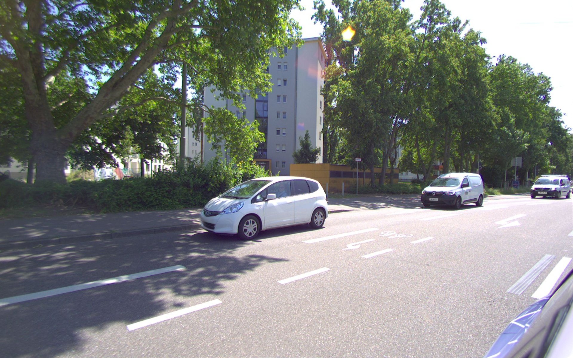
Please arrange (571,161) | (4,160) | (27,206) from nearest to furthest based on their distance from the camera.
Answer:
(27,206), (4,160), (571,161)

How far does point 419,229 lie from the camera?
8.56 m

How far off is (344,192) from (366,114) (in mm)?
6638

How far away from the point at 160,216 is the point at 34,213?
12.5ft

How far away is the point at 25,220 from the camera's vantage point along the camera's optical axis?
842cm

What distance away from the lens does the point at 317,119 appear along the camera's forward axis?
162ft

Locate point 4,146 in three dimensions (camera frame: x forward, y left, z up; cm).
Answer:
(2654, 2495, 252)

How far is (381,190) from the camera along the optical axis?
75.0 ft

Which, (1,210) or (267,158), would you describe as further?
(267,158)

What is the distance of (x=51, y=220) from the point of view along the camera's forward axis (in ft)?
27.9

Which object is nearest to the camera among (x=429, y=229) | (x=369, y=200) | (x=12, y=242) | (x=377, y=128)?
(x=12, y=242)

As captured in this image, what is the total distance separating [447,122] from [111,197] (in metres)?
27.4

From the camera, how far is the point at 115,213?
10.1 m

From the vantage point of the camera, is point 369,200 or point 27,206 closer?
point 27,206

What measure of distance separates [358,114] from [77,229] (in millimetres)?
18781

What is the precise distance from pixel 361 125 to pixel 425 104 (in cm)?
753

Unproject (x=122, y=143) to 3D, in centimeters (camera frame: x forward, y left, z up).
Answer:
(2623, 1420, 275)

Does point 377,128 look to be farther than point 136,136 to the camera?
No

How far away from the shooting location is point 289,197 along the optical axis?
8.04 metres

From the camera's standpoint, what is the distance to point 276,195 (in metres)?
8.48

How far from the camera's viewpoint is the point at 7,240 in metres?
6.22

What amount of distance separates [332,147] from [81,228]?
63.5 meters

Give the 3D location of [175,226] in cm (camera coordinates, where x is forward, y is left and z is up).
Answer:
(828, 300, -137)
